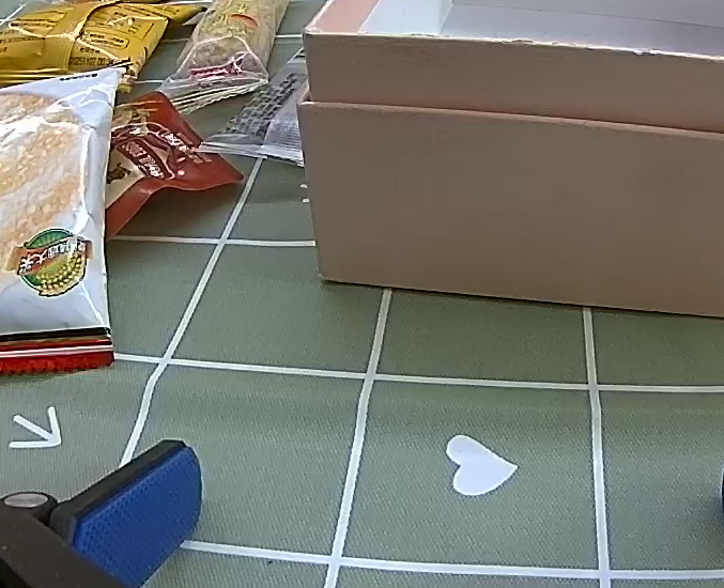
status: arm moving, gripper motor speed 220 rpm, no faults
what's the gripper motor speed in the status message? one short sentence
the gripper motor speed is 220 rpm.

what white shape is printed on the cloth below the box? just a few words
a white heart

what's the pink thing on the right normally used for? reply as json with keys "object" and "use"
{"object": "box", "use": "storing or packing things"}

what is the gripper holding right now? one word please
nothing

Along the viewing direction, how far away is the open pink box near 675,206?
6.7 inches

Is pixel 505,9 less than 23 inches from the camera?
yes

